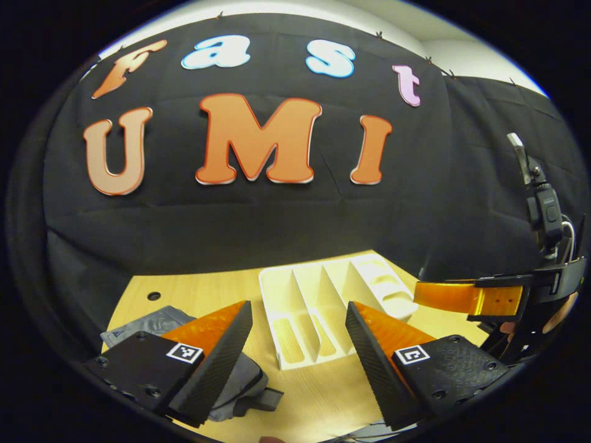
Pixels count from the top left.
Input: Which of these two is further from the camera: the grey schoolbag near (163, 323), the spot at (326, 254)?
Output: The spot at (326, 254), I'd say.
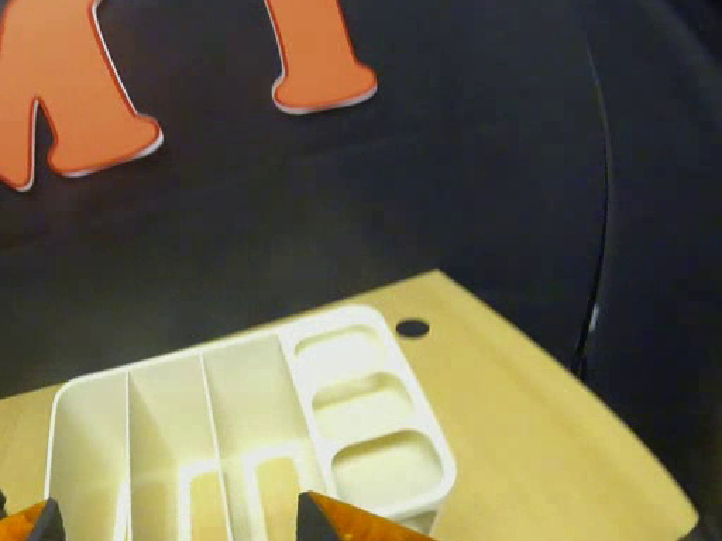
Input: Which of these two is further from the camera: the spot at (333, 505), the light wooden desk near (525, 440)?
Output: The light wooden desk near (525, 440), I'd say.
